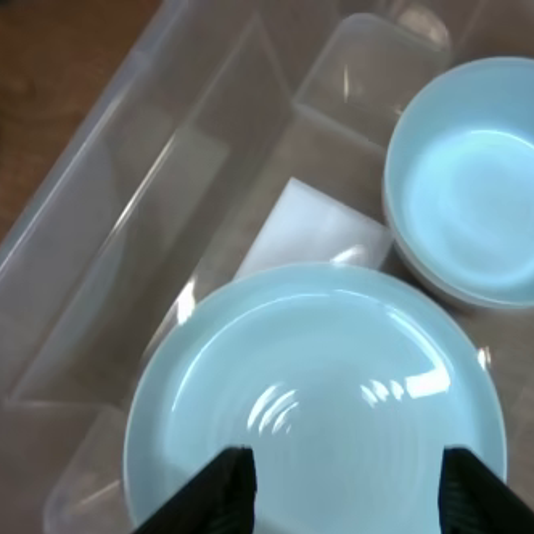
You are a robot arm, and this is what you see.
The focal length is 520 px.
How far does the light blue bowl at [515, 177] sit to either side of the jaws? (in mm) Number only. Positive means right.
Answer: +94
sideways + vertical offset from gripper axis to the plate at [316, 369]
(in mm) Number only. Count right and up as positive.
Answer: (-13, -82)
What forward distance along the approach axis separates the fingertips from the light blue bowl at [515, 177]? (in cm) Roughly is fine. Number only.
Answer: 21
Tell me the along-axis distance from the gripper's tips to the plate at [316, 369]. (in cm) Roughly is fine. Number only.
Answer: 16
